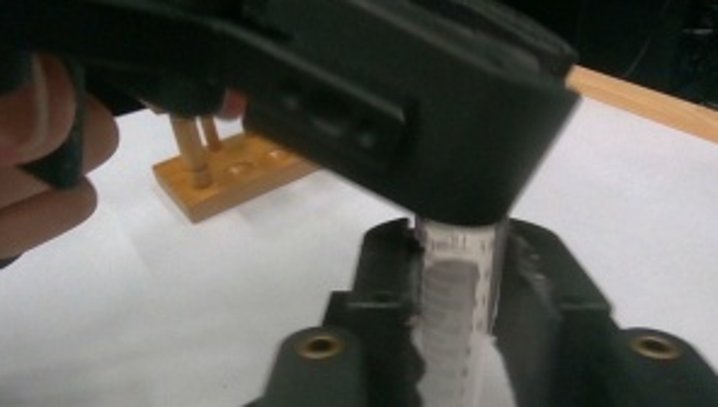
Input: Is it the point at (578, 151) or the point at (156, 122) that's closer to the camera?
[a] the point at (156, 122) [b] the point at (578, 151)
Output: b
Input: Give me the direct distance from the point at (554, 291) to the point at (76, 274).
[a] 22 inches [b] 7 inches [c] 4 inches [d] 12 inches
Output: d
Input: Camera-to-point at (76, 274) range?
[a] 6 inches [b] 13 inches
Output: b
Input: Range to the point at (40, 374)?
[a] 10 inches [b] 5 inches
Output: a
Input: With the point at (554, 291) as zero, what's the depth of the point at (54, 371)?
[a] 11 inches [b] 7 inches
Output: b
